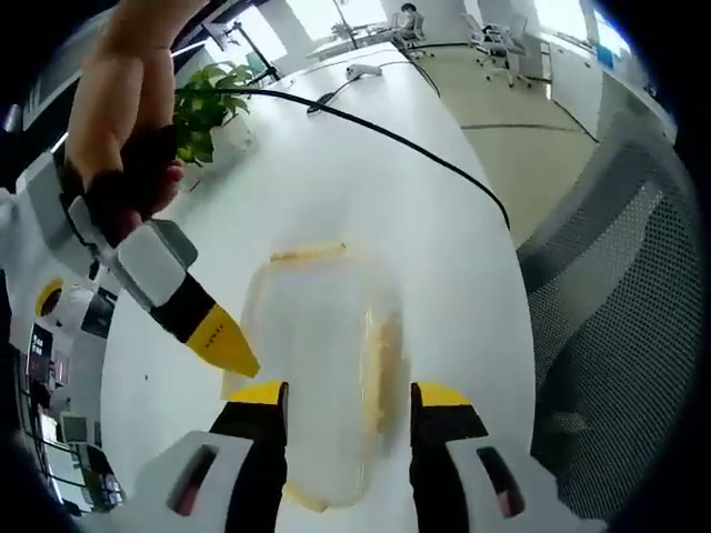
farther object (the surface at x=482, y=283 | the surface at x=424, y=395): surface at x=482, y=283
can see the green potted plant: yes
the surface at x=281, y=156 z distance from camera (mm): 429
